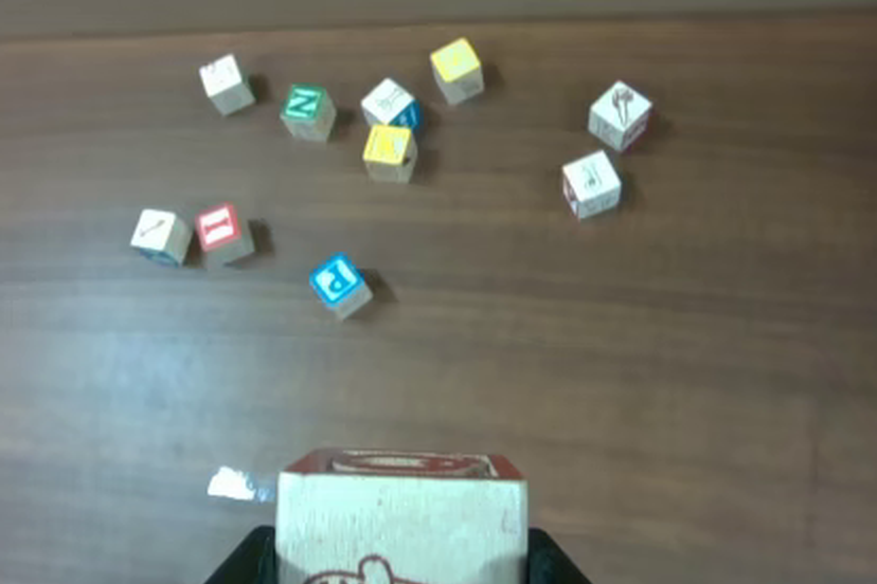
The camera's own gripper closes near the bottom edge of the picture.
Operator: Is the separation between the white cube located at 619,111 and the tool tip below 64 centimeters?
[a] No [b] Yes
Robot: b
